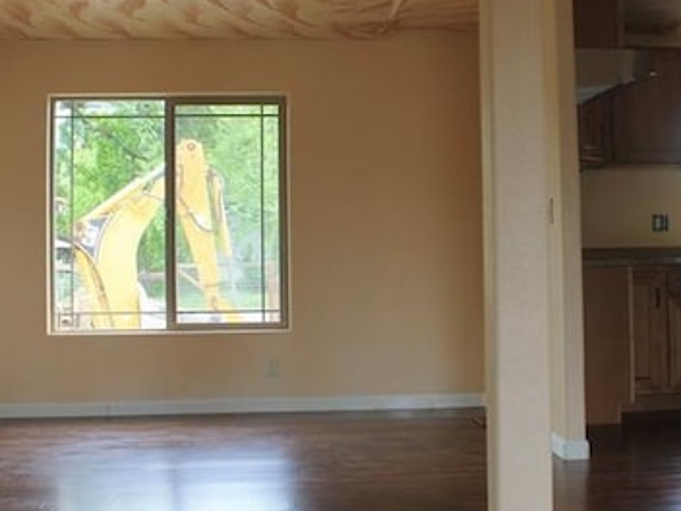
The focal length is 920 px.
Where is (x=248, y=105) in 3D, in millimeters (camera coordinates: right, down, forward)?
(-591, -970, 5966)

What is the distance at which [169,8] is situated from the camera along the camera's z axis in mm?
5345

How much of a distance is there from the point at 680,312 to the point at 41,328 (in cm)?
384

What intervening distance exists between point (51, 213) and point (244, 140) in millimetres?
1291

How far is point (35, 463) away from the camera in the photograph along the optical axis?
4652 mm

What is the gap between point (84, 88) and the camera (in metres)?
5.89

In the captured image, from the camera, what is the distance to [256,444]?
16.2ft

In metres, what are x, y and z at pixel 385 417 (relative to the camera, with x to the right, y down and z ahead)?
(0.28, 0.97, 5.62)

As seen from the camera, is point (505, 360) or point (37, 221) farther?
point (37, 221)

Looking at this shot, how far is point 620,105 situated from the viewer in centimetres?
539

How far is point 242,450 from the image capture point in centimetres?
480

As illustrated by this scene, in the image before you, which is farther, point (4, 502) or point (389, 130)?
point (389, 130)

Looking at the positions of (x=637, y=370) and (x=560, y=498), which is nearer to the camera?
(x=560, y=498)

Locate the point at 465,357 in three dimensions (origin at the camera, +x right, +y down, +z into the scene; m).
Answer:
(0.80, 0.65, 5.90)

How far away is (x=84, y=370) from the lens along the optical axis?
589 centimetres

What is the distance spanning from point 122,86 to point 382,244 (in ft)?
6.31

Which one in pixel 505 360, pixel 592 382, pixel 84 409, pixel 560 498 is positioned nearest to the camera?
pixel 505 360

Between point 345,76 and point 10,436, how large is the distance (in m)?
2.89

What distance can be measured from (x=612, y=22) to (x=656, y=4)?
0.68m

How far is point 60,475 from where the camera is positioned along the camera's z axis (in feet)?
14.5

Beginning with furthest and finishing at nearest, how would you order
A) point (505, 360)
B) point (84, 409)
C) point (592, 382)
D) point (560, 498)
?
point (84, 409) > point (592, 382) > point (560, 498) > point (505, 360)

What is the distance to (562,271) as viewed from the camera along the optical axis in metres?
4.30

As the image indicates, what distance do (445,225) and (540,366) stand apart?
302cm
